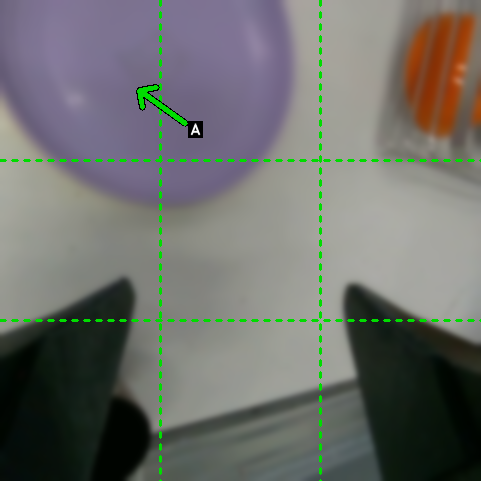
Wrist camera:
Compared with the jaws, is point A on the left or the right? left
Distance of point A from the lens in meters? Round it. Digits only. 0.27
